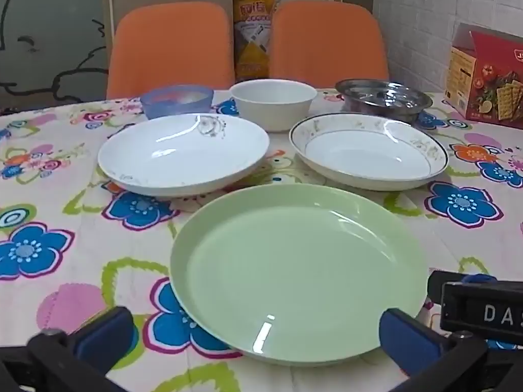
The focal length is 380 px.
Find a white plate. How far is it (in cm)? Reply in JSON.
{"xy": [371, 152], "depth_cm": 42.2}
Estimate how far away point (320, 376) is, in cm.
19.2
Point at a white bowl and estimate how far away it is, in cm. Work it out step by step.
Position in the image: (275, 105)
Endpoints: (236, 105), (310, 105)
Apparent size = 310 - 236 = 74 px
Actual size ≈ 8.9 cm
Distance from the camera = focal length × actual size / apparent size = 380 × 8.9 / 74 = 45.7 cm
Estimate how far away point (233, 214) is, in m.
0.30
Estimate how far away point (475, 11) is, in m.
0.73
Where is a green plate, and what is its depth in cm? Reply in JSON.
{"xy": [289, 272], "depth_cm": 26.0}
